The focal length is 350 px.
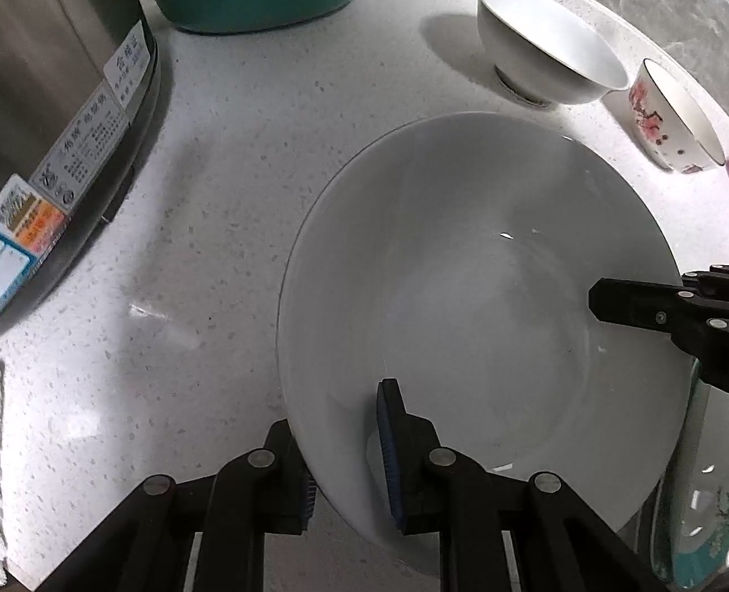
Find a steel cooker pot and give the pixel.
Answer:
(19, 135)

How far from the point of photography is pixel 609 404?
0.386ft

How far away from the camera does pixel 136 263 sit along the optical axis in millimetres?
129

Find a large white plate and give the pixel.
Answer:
(479, 303)

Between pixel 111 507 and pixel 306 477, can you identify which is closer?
pixel 306 477

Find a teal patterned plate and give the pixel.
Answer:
(720,511)

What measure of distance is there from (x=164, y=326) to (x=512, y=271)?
14.8cm

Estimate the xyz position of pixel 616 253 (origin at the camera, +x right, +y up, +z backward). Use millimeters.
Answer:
(109, 19, -120)

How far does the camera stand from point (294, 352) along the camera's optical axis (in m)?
0.082

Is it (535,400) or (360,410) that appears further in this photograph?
(535,400)

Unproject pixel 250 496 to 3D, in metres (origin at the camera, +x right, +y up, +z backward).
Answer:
(-0.023, -0.042, -0.060)

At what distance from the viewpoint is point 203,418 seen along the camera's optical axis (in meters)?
0.117

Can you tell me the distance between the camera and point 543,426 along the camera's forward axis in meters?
0.125

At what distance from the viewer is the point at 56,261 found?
10.0cm

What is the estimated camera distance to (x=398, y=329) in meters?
0.123

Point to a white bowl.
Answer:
(546, 42)

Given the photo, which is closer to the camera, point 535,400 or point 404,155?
point 404,155

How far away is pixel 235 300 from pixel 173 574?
0.104m

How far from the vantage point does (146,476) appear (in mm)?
107

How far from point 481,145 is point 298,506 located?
4.96 inches

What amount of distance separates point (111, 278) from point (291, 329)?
0.108 metres
